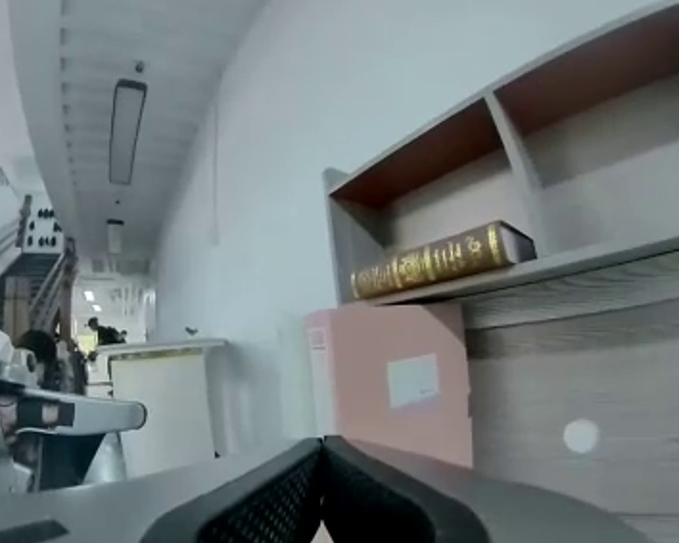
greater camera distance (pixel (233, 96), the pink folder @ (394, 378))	pixel (233, 96)
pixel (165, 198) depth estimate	125.7 inches
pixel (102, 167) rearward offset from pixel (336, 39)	64.1 inches
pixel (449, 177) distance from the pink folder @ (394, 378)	13.9 inches
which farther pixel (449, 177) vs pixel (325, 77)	pixel (325, 77)
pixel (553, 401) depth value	13.0 inches
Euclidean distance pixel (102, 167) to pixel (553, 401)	143.9 inches
